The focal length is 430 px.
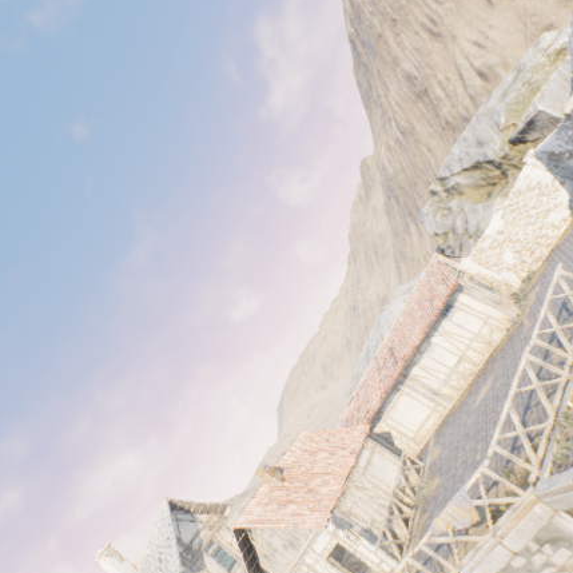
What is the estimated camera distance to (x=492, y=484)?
12.9 metres

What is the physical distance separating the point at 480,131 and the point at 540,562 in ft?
77.6

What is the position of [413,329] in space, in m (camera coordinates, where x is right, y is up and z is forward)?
(6.53, -2.30, 23.67)

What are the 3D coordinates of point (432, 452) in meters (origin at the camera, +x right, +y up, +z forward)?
(6.93, -8.11, 21.80)

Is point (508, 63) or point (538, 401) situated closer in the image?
point (538, 401)

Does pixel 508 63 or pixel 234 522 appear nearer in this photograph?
pixel 234 522

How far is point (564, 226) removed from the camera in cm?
2271

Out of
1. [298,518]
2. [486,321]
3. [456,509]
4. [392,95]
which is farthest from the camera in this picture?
[392,95]

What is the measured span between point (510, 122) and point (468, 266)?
8183mm

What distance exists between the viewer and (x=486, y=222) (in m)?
25.5

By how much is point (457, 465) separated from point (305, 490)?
20.0ft

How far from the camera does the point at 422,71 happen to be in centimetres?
5719

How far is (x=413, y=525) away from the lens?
17.4 m

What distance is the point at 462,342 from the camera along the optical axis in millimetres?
22456

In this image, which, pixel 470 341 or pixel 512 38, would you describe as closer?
pixel 470 341

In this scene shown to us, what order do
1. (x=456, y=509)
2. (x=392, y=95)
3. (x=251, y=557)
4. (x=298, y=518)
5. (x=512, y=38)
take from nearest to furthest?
1. (x=456, y=509)
2. (x=298, y=518)
3. (x=251, y=557)
4. (x=512, y=38)
5. (x=392, y=95)

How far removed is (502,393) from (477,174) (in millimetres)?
16052

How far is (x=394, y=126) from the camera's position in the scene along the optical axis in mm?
69834

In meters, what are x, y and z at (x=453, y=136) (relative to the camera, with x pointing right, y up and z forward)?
(18.67, 17.07, 52.22)

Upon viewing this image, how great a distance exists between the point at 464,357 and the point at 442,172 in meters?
14.8

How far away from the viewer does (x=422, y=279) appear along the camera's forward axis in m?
25.3

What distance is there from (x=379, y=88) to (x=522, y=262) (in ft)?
196

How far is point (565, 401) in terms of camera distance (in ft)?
37.9
